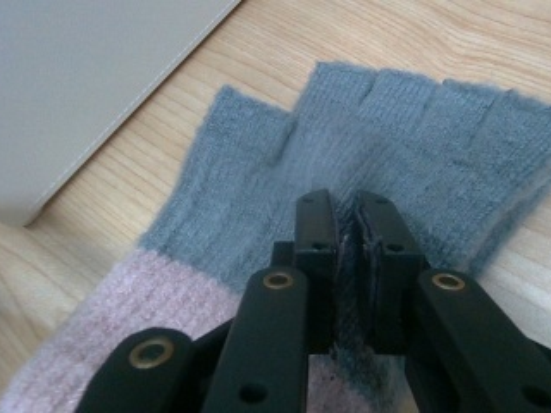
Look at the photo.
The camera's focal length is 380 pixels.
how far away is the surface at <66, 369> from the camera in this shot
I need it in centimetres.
about 11.2 cm
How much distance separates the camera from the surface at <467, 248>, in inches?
about 3.8 in
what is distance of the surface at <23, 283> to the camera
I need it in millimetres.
about 152 mm
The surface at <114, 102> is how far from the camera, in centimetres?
about 16.0 cm
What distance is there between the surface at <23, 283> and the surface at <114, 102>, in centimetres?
about 8.0 cm
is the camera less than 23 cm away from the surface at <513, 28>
yes
